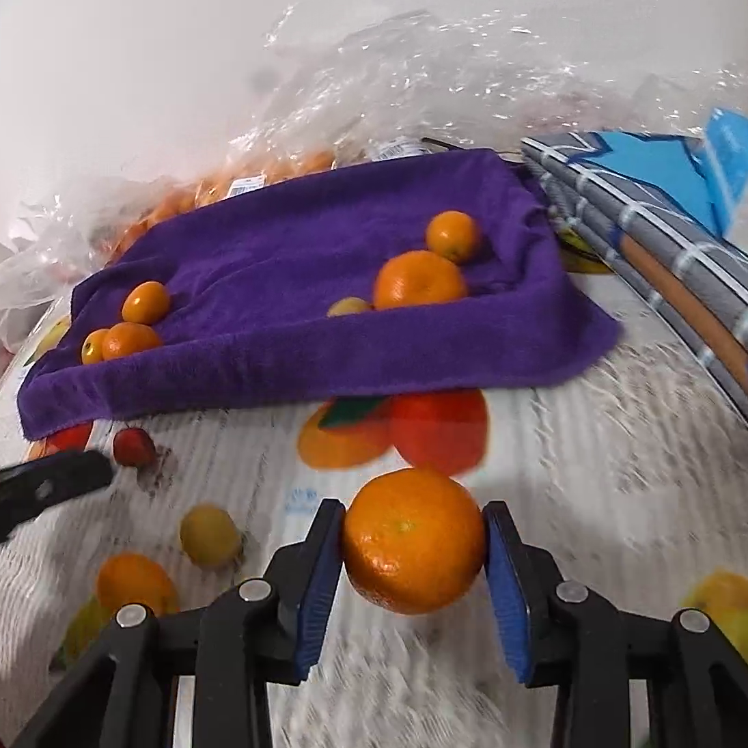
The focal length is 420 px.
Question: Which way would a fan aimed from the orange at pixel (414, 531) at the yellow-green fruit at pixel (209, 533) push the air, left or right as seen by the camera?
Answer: Left.

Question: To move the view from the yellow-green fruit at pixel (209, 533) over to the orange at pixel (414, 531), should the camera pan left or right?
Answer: Right.

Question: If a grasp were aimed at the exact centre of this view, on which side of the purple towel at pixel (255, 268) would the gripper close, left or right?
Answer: Right.

